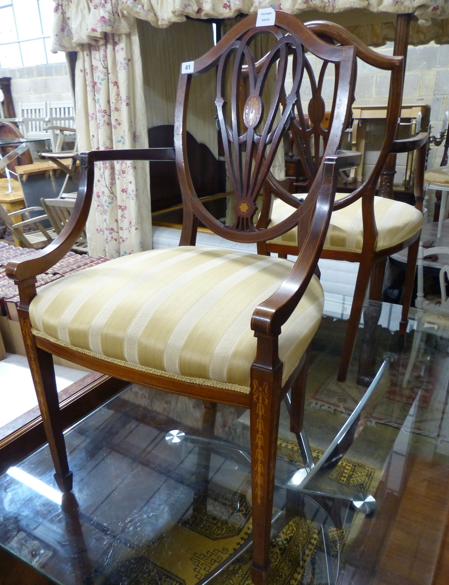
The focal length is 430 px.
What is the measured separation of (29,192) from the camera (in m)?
3.09

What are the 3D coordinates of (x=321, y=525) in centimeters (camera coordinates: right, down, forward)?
(17, 42, 77)

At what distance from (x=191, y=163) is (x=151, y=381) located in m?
2.59

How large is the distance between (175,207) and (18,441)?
6.95 ft

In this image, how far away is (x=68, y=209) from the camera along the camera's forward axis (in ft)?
8.34

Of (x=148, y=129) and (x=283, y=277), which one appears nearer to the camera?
(x=283, y=277)

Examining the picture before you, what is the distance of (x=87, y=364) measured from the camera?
2.28ft

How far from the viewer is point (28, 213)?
3.05m

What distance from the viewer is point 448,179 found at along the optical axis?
78.5 inches

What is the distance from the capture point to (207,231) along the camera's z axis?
2.33 m

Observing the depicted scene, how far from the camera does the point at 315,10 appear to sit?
2307 mm

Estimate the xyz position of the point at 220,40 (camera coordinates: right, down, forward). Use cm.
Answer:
(-1, -50, 86)

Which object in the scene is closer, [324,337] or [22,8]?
[324,337]

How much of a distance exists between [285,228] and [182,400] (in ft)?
1.78

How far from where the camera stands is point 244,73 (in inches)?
42.4

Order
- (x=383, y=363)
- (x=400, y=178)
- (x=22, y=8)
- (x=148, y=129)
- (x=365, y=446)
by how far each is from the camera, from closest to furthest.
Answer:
(x=365, y=446) → (x=383, y=363) → (x=148, y=129) → (x=400, y=178) → (x=22, y=8)

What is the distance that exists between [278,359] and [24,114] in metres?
4.95

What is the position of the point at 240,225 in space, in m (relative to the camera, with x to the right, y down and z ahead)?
(0.03, -0.14, 0.90)

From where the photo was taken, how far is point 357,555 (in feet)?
2.36

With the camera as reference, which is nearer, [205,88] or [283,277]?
[283,277]

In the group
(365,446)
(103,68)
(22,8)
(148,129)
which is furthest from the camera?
(22,8)

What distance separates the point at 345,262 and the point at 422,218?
496 mm

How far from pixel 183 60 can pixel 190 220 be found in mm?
2196
